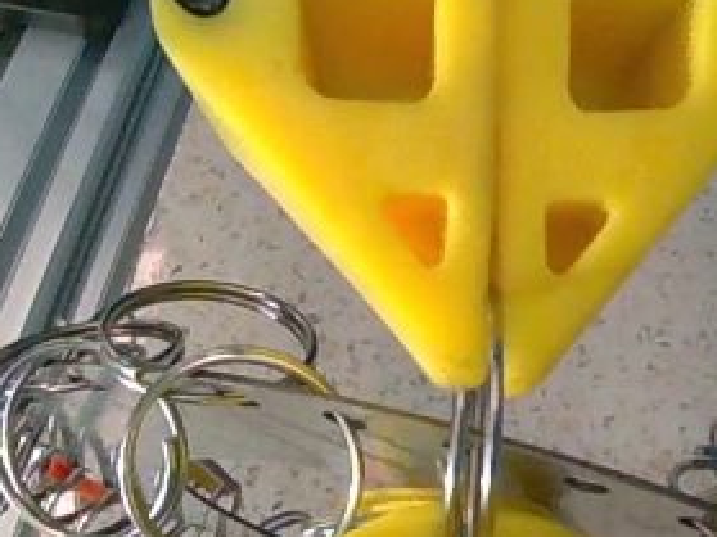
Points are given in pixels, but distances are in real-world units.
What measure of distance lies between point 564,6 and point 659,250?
249 millimetres

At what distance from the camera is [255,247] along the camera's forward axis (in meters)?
0.31

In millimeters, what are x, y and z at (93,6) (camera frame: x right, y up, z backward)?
(-88, 88, -341)

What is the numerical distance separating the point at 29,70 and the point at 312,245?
0.12 meters

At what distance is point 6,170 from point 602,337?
193mm

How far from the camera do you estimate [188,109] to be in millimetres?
336

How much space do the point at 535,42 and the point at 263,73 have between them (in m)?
0.02

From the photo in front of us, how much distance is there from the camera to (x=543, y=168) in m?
0.07

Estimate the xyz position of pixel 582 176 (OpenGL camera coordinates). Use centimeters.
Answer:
(1.7, 0.7, -7.5)

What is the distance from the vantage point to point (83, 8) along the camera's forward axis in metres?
0.34

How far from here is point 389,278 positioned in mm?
77

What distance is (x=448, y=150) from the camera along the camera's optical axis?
74 mm

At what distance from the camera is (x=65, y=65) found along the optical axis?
0.34 metres

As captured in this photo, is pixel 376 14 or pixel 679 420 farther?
pixel 679 420

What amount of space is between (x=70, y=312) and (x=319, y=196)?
24.5 centimetres

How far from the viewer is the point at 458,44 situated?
0.237ft

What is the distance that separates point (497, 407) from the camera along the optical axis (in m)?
0.08

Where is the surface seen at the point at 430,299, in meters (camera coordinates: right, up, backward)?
(0.006, -0.002, -0.077)

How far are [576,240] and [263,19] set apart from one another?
0.03 metres
